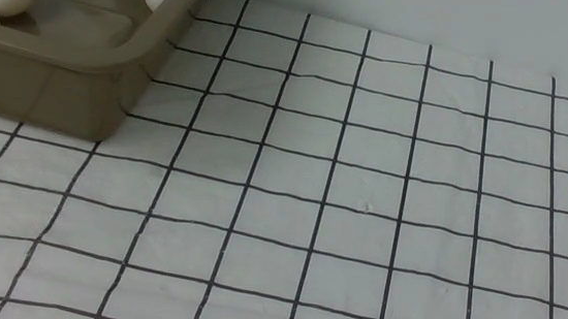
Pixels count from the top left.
How far does pixel (485, 55) lie from the point of view of this shot? 27.5 in
How far into the scene is pixel (530, 24), counting from the camera? 26.4 in
Is it pixel (140, 205) or pixel (239, 19) that's farther from the camera? pixel (239, 19)
Guess how far pixel (277, 171) is from the lens. 23.1 in
Give me the depth of pixel (455, 65). 27.1 in
Pixel (452, 242) is how far from the camera? 22.0 in
From pixel (530, 24), how far is pixel (485, 55)? 1.7 in
Report the point-to-point distance between pixel (455, 65) and pixel (452, 242). 7.0 in
